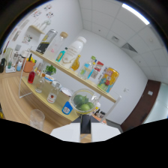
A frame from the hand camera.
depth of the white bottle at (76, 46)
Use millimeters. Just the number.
218

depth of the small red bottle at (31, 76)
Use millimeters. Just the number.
260

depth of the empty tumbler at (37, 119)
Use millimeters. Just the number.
218

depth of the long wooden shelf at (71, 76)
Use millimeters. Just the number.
218

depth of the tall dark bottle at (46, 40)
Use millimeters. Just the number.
222

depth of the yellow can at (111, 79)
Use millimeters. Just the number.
223

